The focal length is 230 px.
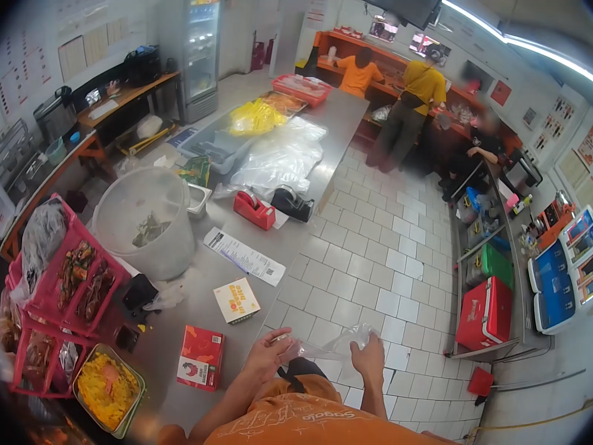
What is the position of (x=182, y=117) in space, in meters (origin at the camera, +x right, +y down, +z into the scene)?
(-1.392, -1.247, 2.296)

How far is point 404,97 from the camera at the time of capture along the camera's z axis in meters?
1.790

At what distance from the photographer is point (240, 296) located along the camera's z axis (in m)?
0.629

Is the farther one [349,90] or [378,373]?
[349,90]

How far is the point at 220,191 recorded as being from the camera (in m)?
0.881

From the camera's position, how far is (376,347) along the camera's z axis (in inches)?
17.91

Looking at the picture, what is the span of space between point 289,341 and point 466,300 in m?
1.803

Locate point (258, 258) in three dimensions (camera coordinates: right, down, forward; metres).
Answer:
(-0.128, 0.122, 0.759)

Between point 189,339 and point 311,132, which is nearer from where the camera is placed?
point 189,339

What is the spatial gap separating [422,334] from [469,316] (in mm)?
415

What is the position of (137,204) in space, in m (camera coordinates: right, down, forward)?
(-0.555, -0.061, 0.652)

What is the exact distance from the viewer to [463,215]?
6.792ft

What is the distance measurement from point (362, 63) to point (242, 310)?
8.623 ft

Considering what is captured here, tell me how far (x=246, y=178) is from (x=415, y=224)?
1876mm

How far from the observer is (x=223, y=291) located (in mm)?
628

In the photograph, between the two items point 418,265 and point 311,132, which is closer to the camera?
point 311,132

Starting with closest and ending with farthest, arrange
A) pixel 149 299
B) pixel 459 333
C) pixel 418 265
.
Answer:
pixel 149 299 → pixel 459 333 → pixel 418 265

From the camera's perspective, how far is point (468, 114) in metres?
2.228

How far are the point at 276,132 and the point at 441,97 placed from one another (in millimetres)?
1682

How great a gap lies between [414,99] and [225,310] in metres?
2.291

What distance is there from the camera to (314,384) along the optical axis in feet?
1.575

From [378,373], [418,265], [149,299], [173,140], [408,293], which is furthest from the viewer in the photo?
[418,265]

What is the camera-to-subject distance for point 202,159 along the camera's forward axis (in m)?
0.846
